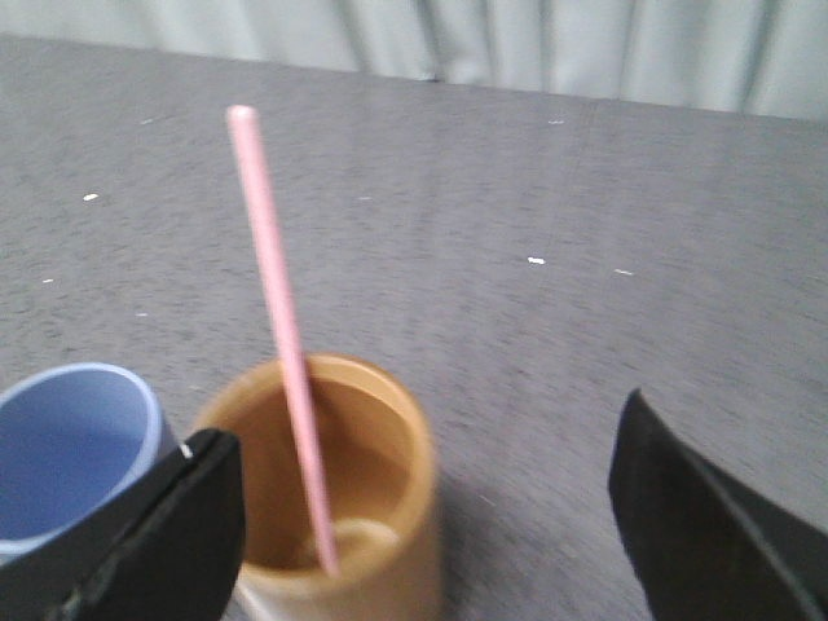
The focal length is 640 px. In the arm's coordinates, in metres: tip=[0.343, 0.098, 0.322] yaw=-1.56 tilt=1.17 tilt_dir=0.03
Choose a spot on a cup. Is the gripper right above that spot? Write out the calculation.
Cup: at (375, 436)
Going straight down, the gripper lands: below the image
Offset right in the image ≈ -0.025 m
Offset up in the image ≈ 0.081 m
Image right, in the arm's axes = (cos(yaw), sin(yaw)) = (cos(-1.56), sin(-1.56)) = (0.011, -1.000)
Image up, in the arm's axes = (-sin(yaw), cos(yaw)) = (1.000, 0.011)
Move = offset right × image right + offset up × image up = -0.025 × (0.011, -1.000) + 0.081 × (1.000, 0.011) = (0.081, 0.026) m
New position = tip + move = (0.343, 0.098) + (0.081, 0.026) = (0.424, 0.124) m
Distance to move = √(0.081² + 0.026²) = 0.085 m
Lined up (within 0.02 m)? 0.085 ≥ 0.02, so no
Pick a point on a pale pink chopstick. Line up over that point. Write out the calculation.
Pale pink chopstick: at (242, 119)
Going straight down, the gripper lands: below the image
Offset right in the image ≈ -0.056 m
Offset up in the image ≈ 0.130 m
Image right, in the arm's axes = (cos(yaw), sin(yaw)) = (cos(-1.56), sin(-1.56)) = (0.011, -1.000)
Image up, in the arm's axes = (-sin(yaw), cos(yaw)) = (1.000, 0.011)
Move = offset right × image right + offset up × image up = -0.056 × (0.011, -1.000) + 0.130 × (1.000, 0.011) = (0.129, 0.057) m
New position = tip + move = (0.343, 0.098) + (0.129, 0.057) = (0.472, 0.155) m
Distance to move = √(0.129² + 0.057²) = 0.141 m
Already lined up (within 0.02 m)? 0.141 ≥ 0.02, so no
